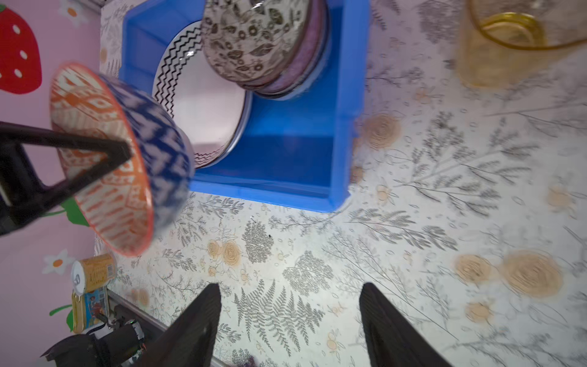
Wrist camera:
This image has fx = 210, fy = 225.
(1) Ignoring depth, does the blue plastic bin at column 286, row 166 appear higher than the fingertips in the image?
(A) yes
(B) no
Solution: (A) yes
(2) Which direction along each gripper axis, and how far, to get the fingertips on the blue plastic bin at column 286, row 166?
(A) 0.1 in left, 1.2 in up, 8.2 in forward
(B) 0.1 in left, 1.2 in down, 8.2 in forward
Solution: (B) 0.1 in left, 1.2 in down, 8.2 in forward
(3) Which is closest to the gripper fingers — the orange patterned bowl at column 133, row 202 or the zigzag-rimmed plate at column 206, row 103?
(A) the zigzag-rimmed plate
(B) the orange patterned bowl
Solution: (B) the orange patterned bowl
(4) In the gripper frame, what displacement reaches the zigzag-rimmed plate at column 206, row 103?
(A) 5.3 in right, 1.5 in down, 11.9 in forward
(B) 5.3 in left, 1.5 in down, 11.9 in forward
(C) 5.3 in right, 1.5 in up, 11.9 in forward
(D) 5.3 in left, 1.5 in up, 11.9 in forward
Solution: (D) 5.3 in left, 1.5 in up, 11.9 in forward
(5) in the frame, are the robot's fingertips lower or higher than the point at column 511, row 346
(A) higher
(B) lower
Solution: (A) higher
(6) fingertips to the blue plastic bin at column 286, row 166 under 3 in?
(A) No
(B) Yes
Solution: (A) No
